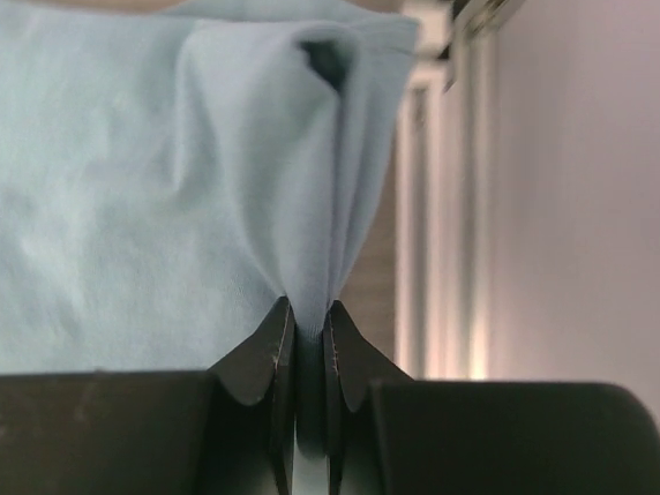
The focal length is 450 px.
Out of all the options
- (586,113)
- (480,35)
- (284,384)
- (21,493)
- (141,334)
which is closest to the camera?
(21,493)

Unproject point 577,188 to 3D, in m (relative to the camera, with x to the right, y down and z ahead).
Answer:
(0.092, -0.022, 0.169)

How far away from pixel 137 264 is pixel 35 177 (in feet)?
0.201

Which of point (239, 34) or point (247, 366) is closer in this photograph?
point (247, 366)

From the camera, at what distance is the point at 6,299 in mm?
189

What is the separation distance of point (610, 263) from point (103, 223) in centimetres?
19.2

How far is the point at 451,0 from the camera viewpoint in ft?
0.757

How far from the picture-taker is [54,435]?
3.1cm

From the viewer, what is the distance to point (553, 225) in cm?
18.3

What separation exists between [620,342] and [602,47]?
99 millimetres

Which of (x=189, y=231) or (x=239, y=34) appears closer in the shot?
(x=239, y=34)

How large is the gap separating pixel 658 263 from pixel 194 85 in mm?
167

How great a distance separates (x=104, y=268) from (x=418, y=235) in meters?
0.143

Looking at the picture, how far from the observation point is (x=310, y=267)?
4.77 inches

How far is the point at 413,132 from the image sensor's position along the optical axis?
0.221m

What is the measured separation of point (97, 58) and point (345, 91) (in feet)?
0.387

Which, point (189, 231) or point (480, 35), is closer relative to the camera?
point (189, 231)

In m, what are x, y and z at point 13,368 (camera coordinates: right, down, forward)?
(-0.138, 0.053, 0.190)

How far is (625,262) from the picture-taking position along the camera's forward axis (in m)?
0.145

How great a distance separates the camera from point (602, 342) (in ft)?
0.509

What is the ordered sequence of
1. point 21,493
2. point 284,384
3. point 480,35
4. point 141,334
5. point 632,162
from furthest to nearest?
point 480,35 > point 141,334 > point 632,162 > point 284,384 > point 21,493

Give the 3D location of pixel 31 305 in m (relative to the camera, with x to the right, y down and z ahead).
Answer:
(-0.129, 0.025, 0.190)

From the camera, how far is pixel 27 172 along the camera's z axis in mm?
192
